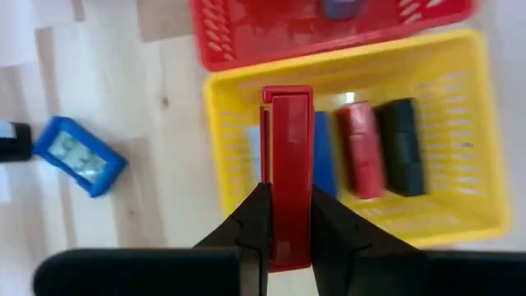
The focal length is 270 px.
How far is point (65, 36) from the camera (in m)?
0.22
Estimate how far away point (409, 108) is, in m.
0.17
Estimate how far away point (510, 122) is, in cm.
19.8
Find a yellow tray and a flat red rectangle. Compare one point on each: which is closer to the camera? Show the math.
Yellow tray: at (485, 123), depth ≈ 14.4 cm
Flat red rectangle: at (288, 140), depth ≈ 8.5 cm
Depths: 8.5 < 14.4
Closer: flat red rectangle
